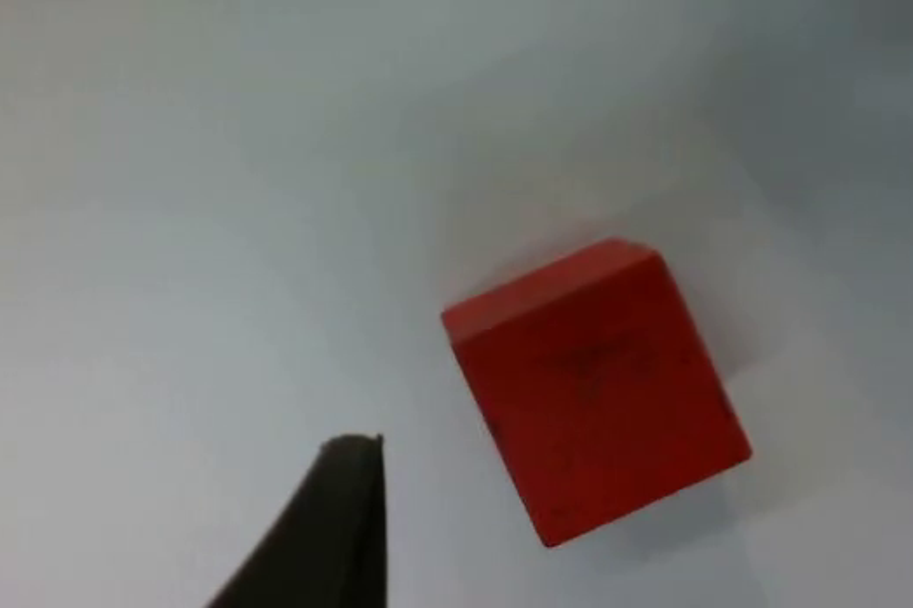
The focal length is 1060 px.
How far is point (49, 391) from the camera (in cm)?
26.0
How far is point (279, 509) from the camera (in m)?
0.264
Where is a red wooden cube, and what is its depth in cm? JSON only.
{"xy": [596, 385], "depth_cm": 22.0}
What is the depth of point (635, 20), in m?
0.265
